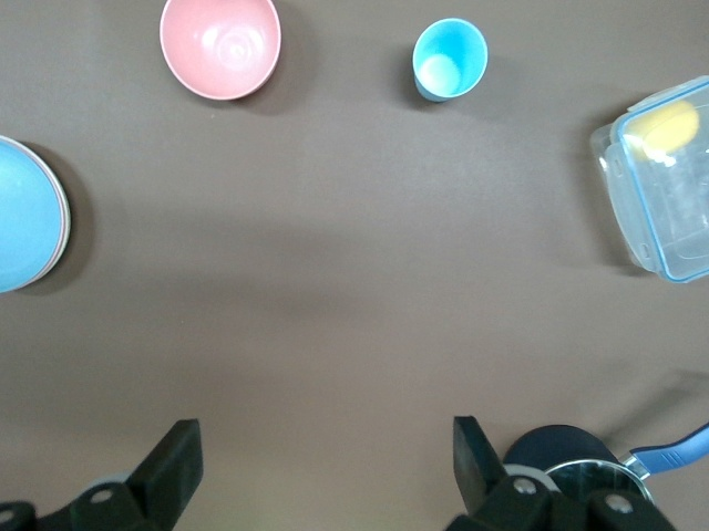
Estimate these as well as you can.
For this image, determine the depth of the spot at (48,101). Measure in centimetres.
About 54.7 centimetres
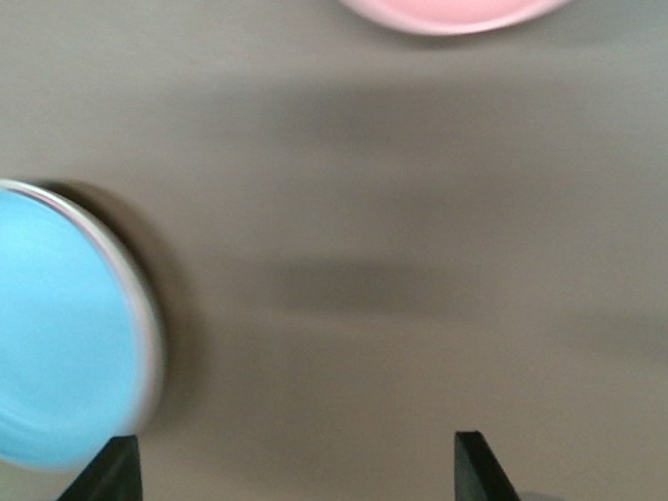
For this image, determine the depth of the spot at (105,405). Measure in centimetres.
About 36.6 centimetres
